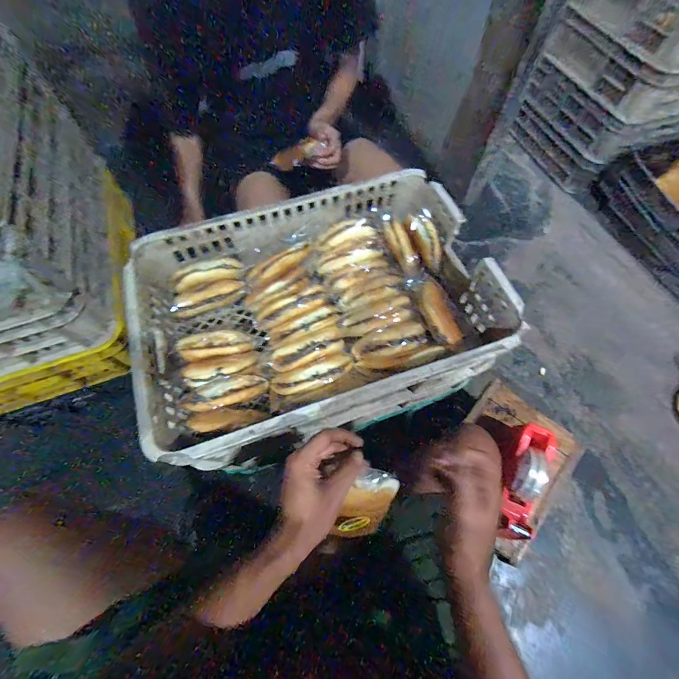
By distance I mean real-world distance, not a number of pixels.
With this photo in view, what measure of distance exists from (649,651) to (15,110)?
158.0 cm

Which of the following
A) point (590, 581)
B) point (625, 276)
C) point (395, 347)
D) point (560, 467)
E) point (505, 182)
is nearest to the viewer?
point (395, 347)

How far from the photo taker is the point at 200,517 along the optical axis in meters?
0.766

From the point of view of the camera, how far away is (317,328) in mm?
596

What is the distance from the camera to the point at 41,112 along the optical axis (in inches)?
24.82

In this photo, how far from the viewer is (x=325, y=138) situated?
63.6 centimetres

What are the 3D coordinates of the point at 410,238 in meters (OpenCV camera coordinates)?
(0.147, -0.208, 0.673)

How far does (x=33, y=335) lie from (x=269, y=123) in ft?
2.198

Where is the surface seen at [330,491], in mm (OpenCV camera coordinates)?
(-9, 154, 329)

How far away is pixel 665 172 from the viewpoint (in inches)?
37.36

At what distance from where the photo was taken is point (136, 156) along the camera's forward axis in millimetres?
843

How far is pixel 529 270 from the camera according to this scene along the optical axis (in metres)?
1.083

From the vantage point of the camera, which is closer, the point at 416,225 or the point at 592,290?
the point at 416,225

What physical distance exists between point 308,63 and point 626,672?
1.458 metres

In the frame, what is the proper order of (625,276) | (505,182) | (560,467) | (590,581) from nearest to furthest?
(560,467) < (590,581) < (625,276) < (505,182)

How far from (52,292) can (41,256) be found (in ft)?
0.179

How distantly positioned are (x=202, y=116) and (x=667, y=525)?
1.437 m

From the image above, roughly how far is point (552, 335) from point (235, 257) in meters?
0.953

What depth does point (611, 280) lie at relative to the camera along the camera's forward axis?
42.54 inches

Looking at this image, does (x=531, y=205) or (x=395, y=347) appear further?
(x=531, y=205)

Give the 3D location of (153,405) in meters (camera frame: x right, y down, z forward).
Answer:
(-0.272, 0.096, 0.477)

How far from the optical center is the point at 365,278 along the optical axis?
0.620 metres

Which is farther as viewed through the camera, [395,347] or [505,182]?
[505,182]
